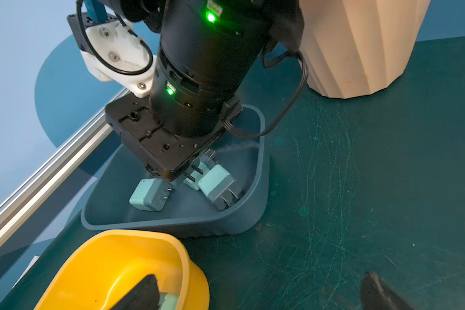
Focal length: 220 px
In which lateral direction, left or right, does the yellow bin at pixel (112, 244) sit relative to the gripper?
It's left for the yellow bin at pixel (112, 244).

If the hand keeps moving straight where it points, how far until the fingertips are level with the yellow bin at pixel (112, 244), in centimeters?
The yellow bin at pixel (112, 244): 10.0 centimeters.

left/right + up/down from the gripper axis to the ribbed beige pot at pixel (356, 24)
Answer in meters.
It's 0.103 meters to the right and 0.091 meters up.

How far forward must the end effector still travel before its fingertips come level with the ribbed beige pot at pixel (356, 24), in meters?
Roughly 0.199 meters.

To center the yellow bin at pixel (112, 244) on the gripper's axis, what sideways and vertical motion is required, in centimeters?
To center the yellow bin at pixel (112, 244) on the tool axis, the gripper moves 15.4 centimeters to the left and 10.1 centimeters down.

